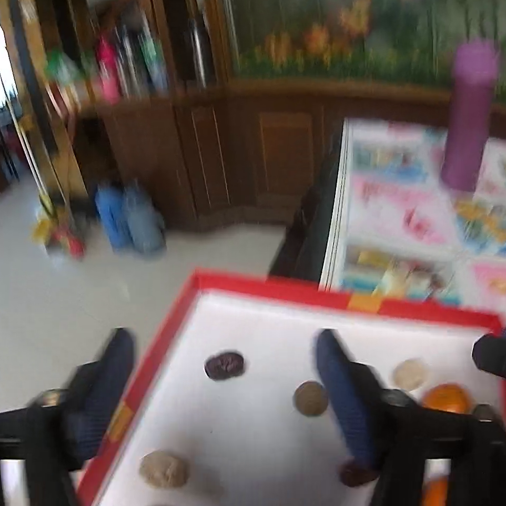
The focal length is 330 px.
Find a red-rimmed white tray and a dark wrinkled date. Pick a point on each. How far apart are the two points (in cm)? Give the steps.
Red-rimmed white tray: pixel (264, 463), depth ≈ 16.1 cm
Dark wrinkled date: pixel (226, 365), depth ≈ 21.0 cm
Difference in the image plane ≈ 5.3 cm
Depth difference = 21.0 - 16.1 = 4.9 cm
Distance = √(difference in the image plane² + depth difference²) = √(5.3² + 4.9²) = 7.2 cm
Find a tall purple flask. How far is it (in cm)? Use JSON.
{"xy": [466, 78], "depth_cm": 28.9}
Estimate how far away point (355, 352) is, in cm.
21.6
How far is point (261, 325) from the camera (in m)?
0.24
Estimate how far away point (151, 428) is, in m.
0.18
